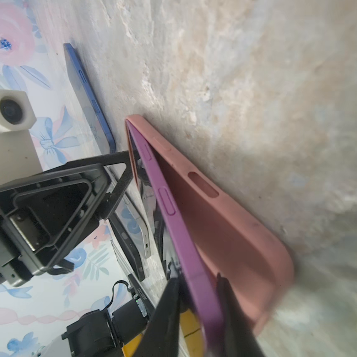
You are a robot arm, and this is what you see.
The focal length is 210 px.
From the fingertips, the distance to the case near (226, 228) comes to 2.9 cm.
